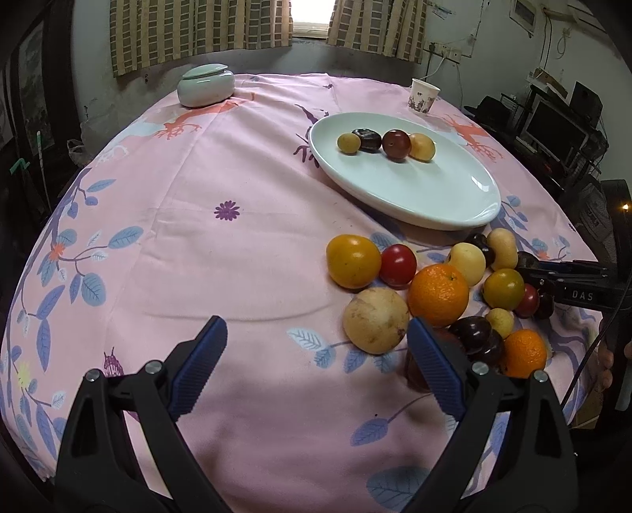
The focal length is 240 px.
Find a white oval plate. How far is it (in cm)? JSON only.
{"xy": [415, 197], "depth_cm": 25.0}
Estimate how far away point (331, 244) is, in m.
0.17
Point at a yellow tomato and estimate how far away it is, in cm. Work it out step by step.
Pixel: (352, 261)
Edge pixels: (353, 234), (353, 290)
Size in pixels = 290 - 234 = 56 px
True size ≈ 3.9 cm
Depth = focal length × true size / size in pixels = 240 × 3.9 / 56 = 16.7 cm
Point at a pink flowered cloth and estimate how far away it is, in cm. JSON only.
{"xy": [221, 253], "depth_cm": 18.8}
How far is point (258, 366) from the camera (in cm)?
13.6
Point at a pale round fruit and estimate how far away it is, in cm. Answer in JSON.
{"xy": [375, 320], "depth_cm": 13.2}
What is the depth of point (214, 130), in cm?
33.1
